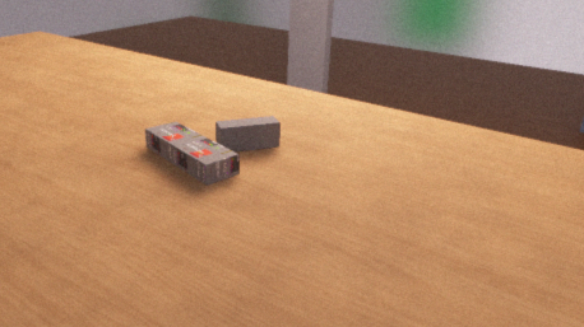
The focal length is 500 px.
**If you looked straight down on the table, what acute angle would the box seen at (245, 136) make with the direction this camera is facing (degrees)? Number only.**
68

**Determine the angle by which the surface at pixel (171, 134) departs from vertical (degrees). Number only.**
90

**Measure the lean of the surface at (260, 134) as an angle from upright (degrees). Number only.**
0

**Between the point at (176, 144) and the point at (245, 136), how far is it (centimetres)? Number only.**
8.1

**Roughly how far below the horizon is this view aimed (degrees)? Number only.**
25

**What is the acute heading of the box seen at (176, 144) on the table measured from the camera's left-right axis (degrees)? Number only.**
47

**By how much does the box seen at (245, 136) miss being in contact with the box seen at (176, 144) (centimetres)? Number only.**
1.5

